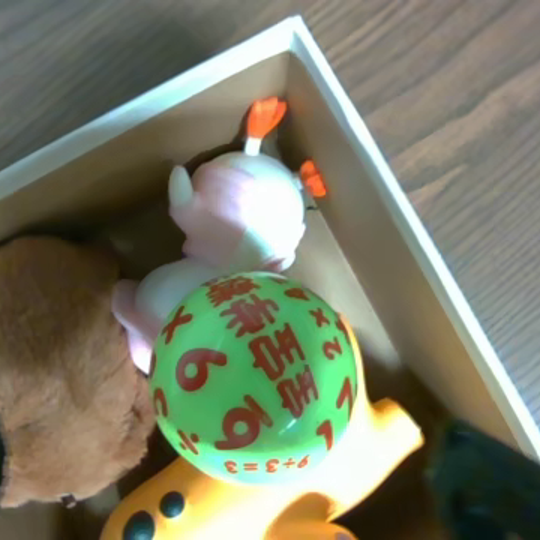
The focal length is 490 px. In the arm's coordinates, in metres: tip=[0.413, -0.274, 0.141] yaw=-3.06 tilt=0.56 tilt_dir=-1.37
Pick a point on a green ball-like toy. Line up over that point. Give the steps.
Green ball-like toy: pixel (254, 381)
Where the gripper would land: (211, 418)
Gap right in the picture ≈ 0.010 m
Gap up in the picture ≈ 0.009 m
Picture right, in the arm's axes = (cos(yaw), sin(yaw)) = (cos(-3.06), sin(-3.06)) = (-0.997, -0.082)
Picture up, in the arm's axes = (-sin(yaw), cos(yaw)) = (0.082, -0.997)
Move = gap right · picture right + gap up · picture up = 0.010 · (-0.997, -0.082) + 0.009 · (0.082, -0.997) = (-0.009, -0.010) m
Goal = tip + move = (0.413, -0.274) + (-0.009, -0.010) = (0.404, -0.284) m
Distance to move = √((-0.009)² + (-0.010)²) = 0.013 m
Lined up before the move (within 0.02 m)? 0.013 < 0.02, so yes
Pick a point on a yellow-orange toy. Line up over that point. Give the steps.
Yellow-orange toy: pixel (186, 507)
Where the gripper would land: (211, 418)
Gap right in the picture ≈ -0.012 m
Gap up in the picture ≈ -0.042 m
Picture right, in the arm's axes = (cos(yaw), sin(yaw)) = (cos(-3.06), sin(-3.06)) = (-0.997, -0.082)
Picture up, in the arm's axes = (-sin(yaw), cos(yaw)) = (0.082, -0.997)
Move = gap right · picture right + gap up · picture up = -0.012 · (-0.997, -0.082) + (-0.042) · (0.082, -0.997) = (0.009, 0.043) m
Goal = tip + move = (0.413, -0.274) + (0.009, 0.043) = (0.422, -0.231) m
Distance to move = √(0.009² + 0.043²) = 0.044 m
Lined up before the move (within 0.02 m)? 0.044 ≥ 0.02, so no
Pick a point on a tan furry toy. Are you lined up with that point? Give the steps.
Tan furry toy: pixel (27, 362)
Where the gripper would land: (211, 418)
Gap right in the picture ≈ -0.063 m
Gap up in the picture ≈ 0.009 m
Picture right, in the arm's axes = (cos(yaw), sin(yaw)) = (cos(-3.06), sin(-3.06)) = (-0.997, -0.082)
Picture up, in the arm's axes = (-sin(yaw), cos(yaw)) = (0.082, -0.997)
Move = gap right · picture right + gap up · picture up = -0.063 · (-0.997, -0.082) + 0.009 · (0.082, -0.997) = (0.064, -0.004) m
Goal = tip + move = (0.413, -0.274) + (0.064, -0.004) = (0.477, -0.278) m
Distance to move = √(0.064² + (-0.004)²) = 0.064 m
Lined up (within 0.02 m)? 0.064 ≥ 0.02, so no
